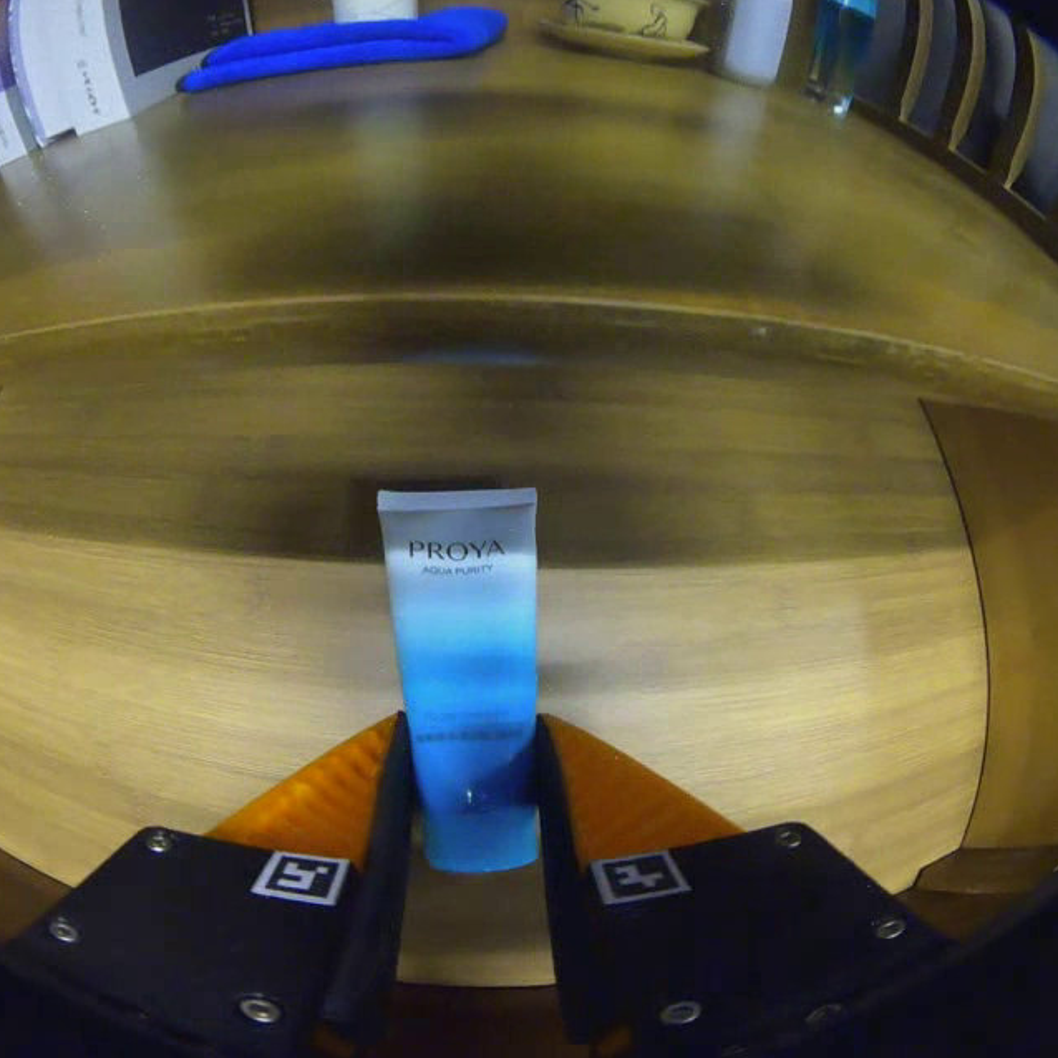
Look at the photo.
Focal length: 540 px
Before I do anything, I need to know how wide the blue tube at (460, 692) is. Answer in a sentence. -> I'd say 3.3 cm.
